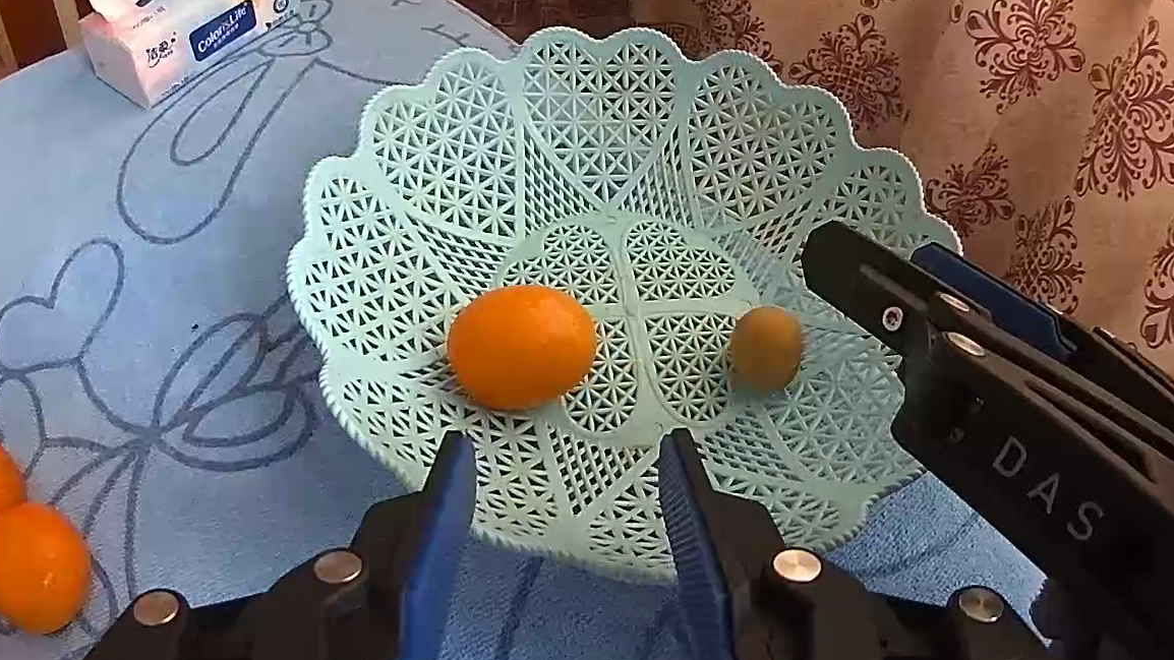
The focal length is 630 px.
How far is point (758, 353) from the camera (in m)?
0.194
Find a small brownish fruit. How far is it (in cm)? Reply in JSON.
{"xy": [767, 344], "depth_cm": 19.2}
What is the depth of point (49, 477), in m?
0.155
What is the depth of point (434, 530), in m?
0.087
